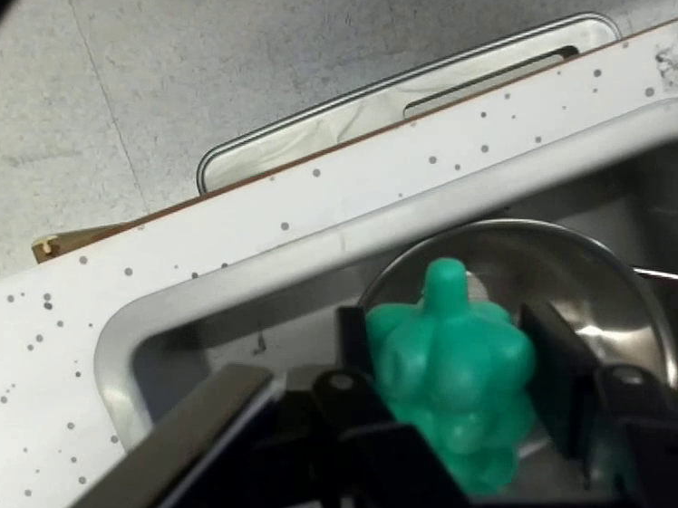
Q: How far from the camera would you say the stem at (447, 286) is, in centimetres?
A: 15.8 cm
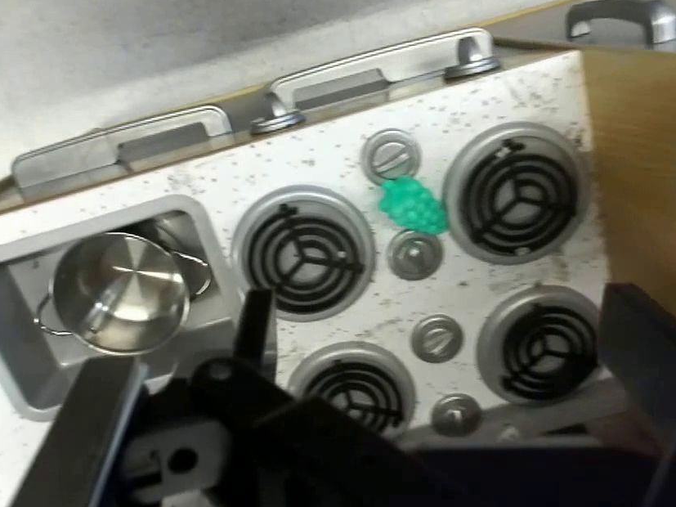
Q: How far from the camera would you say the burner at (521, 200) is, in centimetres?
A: 52.9 cm
